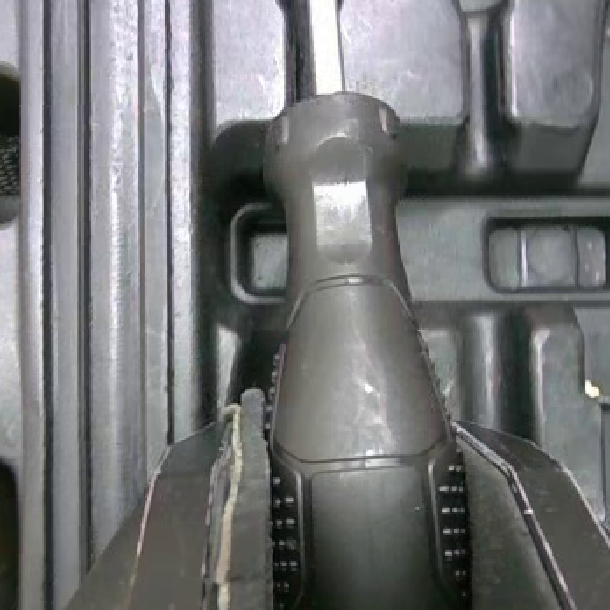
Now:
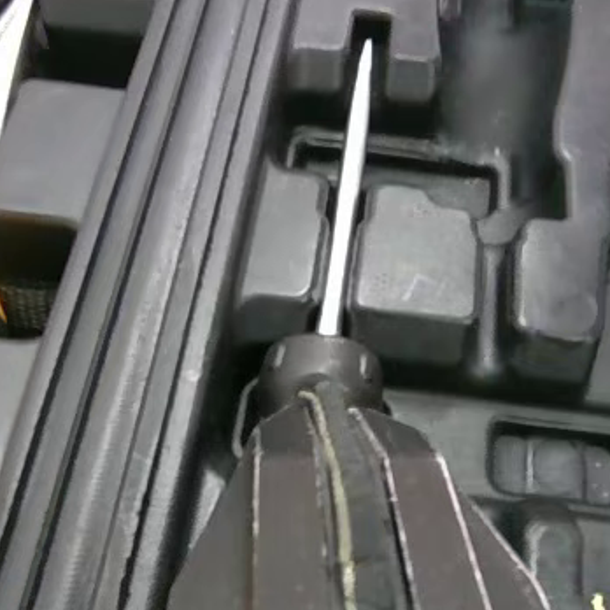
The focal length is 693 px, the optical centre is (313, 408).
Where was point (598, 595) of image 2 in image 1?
[594, 379]
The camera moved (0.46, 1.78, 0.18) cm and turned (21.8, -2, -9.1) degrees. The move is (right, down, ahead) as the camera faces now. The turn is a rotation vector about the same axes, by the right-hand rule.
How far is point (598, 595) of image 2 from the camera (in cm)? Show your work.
In image 1: (594, 379)
Lens distortion: small
Corrected for the turn = (594, 379) rotated by (-21.8, 2, 9.1) degrees = (623, 706)
Shift in y = 706 − 595 = 111 px
Pixels from centre = 706 − 408 = 298 px
Depth = (focal length × move down − pixels from centre × move ahead) ÷ shift = (693 × 1.78 − 298 × 0.18) ÷ 111 = (1233.54 − 53.64) ÷ 111 = 1179.9 ÷ 111 = 10.6 cm
